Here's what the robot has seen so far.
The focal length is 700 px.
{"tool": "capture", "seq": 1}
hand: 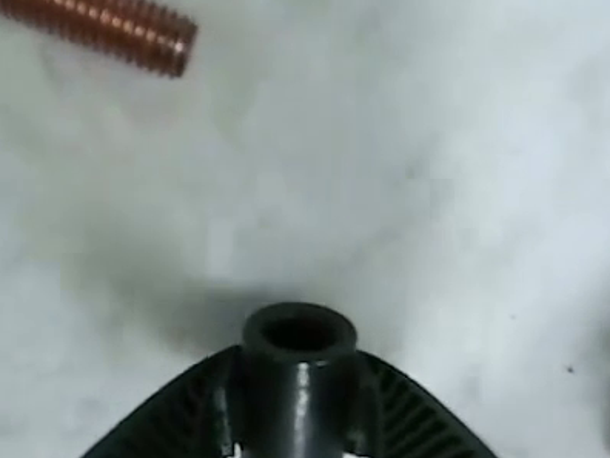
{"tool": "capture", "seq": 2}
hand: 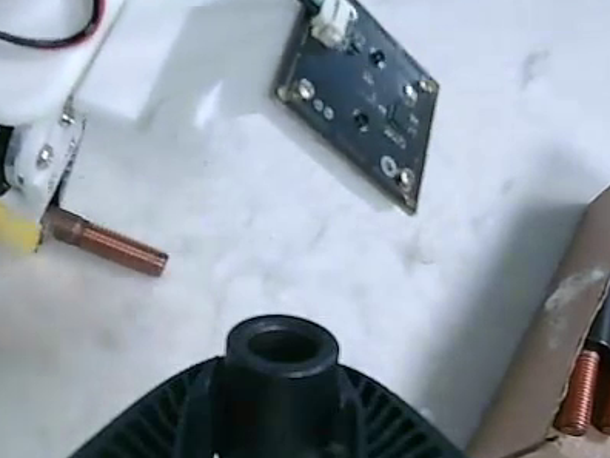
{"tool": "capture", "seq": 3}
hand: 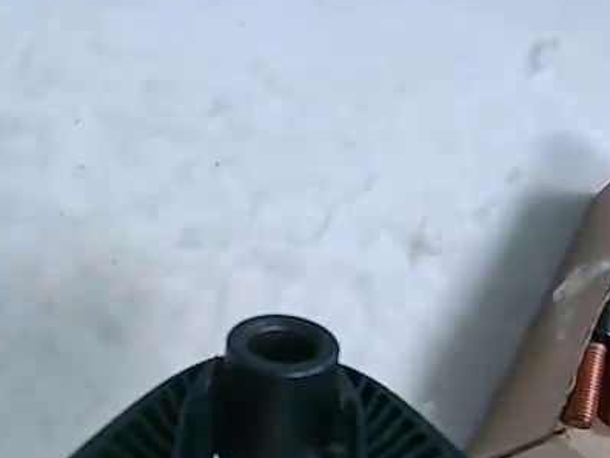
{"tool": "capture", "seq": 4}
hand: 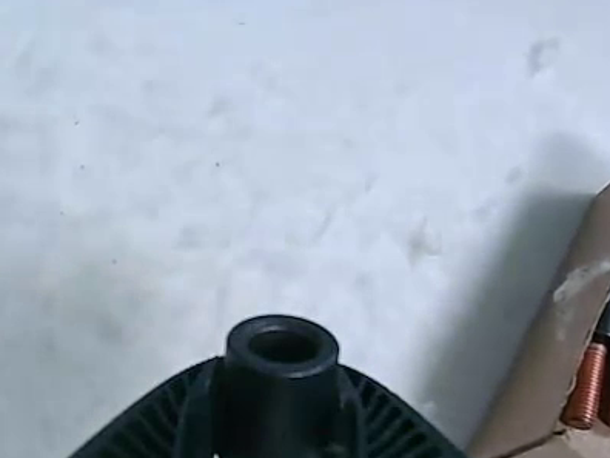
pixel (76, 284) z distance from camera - 21 cm
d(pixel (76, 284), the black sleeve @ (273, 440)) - 12 cm
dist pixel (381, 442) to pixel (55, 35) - 21 cm
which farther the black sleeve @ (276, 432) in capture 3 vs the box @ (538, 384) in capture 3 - the box
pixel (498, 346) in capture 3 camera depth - 24 cm
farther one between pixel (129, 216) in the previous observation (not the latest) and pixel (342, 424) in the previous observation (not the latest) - pixel (129, 216) in the previous observation (not the latest)
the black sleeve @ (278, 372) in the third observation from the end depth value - 11 cm
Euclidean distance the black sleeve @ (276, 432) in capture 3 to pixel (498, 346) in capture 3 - 15 cm
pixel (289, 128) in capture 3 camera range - 27 cm
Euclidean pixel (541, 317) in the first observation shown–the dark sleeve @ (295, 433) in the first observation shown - 5 cm
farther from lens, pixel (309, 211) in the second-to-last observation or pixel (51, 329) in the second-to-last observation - pixel (309, 211) in the second-to-last observation
